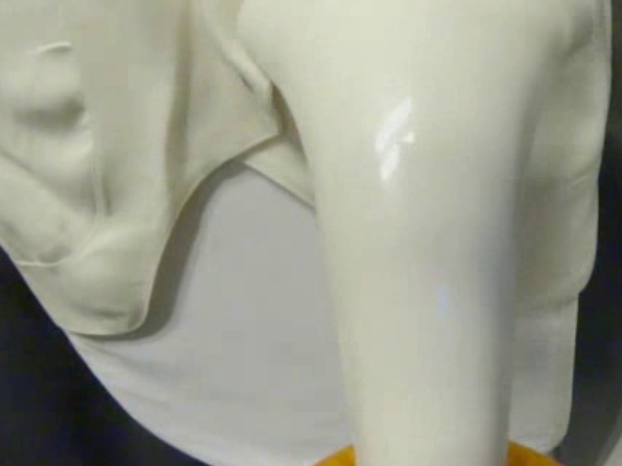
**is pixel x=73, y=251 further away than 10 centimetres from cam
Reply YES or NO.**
YES

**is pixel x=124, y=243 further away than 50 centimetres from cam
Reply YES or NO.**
NO

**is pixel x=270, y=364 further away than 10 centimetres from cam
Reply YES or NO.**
YES

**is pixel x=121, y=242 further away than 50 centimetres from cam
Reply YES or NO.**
NO

